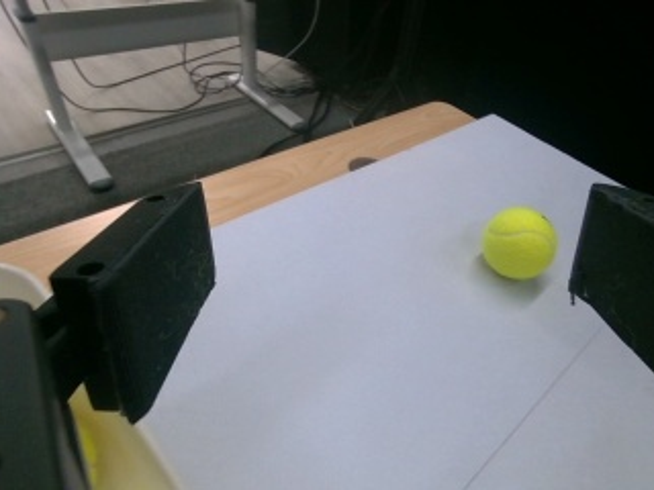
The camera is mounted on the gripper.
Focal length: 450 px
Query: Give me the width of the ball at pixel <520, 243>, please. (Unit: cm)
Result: approximately 6.5 centimetres
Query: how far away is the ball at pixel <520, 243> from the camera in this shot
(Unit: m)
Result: approximately 0.385 metres
